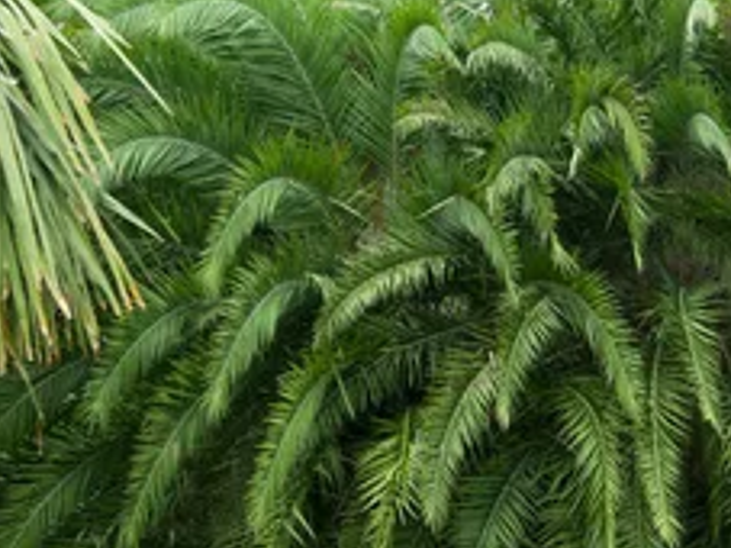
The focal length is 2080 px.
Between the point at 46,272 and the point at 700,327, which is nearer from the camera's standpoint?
the point at 46,272

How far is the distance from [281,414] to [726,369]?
293 centimetres

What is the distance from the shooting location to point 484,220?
42.5ft

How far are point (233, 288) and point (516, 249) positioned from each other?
6.28ft

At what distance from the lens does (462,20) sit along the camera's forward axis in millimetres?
15347

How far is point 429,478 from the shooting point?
41.7 feet

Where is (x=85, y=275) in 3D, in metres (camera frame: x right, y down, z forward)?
(-1.26, 0.01, 9.66)

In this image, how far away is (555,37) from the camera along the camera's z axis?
14.4m

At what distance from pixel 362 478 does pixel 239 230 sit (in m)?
1.85

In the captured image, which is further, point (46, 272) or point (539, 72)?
point (539, 72)

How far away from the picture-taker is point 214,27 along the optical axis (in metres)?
14.2

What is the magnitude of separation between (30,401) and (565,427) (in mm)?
3698

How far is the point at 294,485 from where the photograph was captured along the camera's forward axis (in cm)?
1346

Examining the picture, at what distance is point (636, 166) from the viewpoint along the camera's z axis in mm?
12914

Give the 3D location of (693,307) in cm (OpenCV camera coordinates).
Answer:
(213, 21, 1338)

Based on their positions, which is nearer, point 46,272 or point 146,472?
point 46,272

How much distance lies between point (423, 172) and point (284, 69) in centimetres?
136

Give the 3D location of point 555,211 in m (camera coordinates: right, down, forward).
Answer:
(1.26, -0.42, 13.86)

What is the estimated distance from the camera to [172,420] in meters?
13.6

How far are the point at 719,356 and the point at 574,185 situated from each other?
1.52 meters

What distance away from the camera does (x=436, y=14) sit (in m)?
14.1
